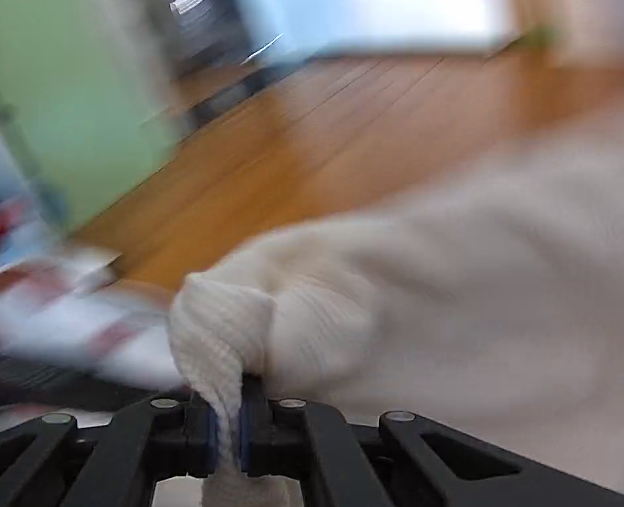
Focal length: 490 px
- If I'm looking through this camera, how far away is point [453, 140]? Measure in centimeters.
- 77.0 centimeters.
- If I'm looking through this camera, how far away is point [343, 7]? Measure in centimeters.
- 145.2 centimeters.
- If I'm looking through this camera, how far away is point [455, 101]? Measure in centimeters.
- 91.9 centimeters.
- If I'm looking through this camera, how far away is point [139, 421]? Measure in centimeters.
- 8.5 centimeters.
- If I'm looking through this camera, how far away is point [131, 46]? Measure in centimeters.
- 100.8 centimeters.
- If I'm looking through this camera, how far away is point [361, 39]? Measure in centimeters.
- 149.0 centimeters.
